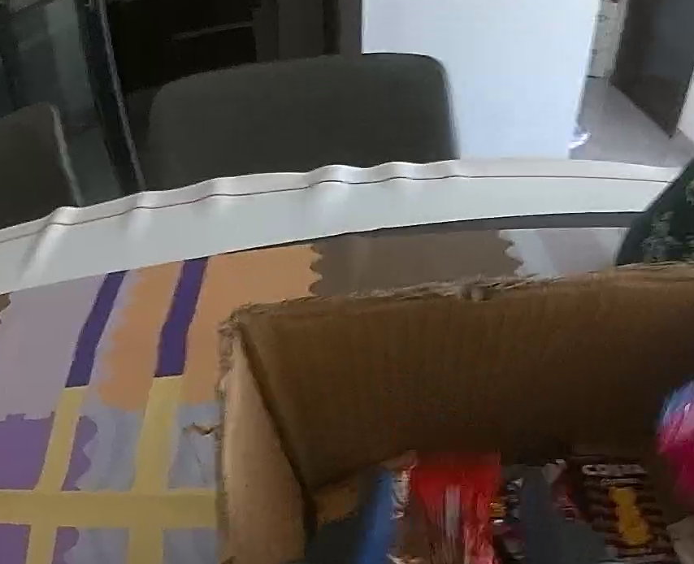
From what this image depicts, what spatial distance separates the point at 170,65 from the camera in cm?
293.1

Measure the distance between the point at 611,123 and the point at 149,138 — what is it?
103.97 inches

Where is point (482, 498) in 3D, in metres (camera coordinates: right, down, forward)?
(0.059, 0.097, 0.203)

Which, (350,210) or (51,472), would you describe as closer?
(51,472)

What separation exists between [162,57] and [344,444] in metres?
3.33

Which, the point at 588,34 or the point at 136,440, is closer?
the point at 136,440

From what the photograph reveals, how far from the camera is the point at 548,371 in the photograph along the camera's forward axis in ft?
0.67

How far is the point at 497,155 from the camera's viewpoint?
4.517 ft

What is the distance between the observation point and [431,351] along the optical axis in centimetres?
18.7

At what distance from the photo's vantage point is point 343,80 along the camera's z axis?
0.55m

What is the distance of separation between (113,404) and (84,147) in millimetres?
1409

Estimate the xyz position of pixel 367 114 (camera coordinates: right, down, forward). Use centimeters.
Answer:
(1.7, -19.6, 56.2)

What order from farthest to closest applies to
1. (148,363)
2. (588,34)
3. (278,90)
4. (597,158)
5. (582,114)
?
(582,114), (597,158), (588,34), (278,90), (148,363)

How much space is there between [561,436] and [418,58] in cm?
46.8

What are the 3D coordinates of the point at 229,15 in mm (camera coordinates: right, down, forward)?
(-801, -1653, 2751)

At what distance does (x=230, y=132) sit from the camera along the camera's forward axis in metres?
0.56

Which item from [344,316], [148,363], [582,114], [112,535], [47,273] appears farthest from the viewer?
[582,114]

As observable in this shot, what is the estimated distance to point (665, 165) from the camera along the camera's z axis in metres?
2.09

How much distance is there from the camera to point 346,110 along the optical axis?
0.56 meters

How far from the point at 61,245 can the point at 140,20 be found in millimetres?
2960

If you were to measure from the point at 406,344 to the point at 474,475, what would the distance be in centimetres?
8.1

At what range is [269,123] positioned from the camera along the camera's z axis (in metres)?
0.56

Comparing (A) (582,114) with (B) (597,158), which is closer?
(B) (597,158)
